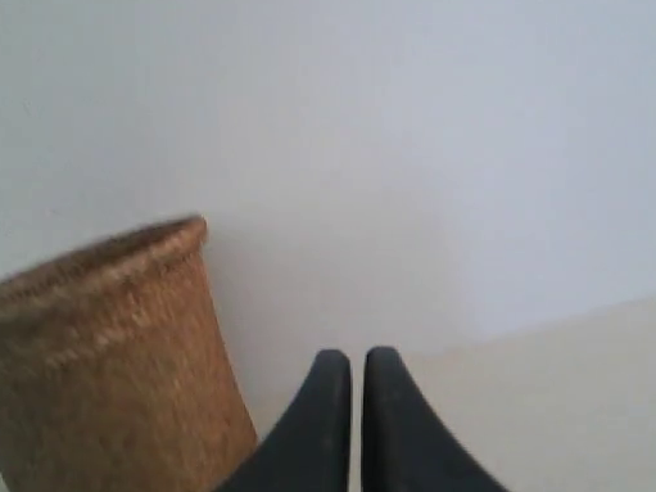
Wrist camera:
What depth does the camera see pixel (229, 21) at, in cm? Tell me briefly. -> Seen from the camera, pixel (229, 21) lies at a depth of 62.7 centimetres.
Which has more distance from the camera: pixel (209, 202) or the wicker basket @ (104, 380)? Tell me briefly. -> Measured from the camera, the farther of the wicker basket @ (104, 380) and pixel (209, 202) is pixel (209, 202).
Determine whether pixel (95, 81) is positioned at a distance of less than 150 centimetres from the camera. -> Yep
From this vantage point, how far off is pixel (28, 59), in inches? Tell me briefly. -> The distance between the lens and pixel (28, 59) is 26.2 inches.
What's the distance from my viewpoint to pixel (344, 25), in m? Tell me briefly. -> In this image, the depth of pixel (344, 25) is roughly 0.614 metres.
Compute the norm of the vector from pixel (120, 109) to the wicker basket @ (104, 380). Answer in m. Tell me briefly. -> The 3D distance between pixel (120, 109) and the wicker basket @ (104, 380) comes to 0.304 metres.
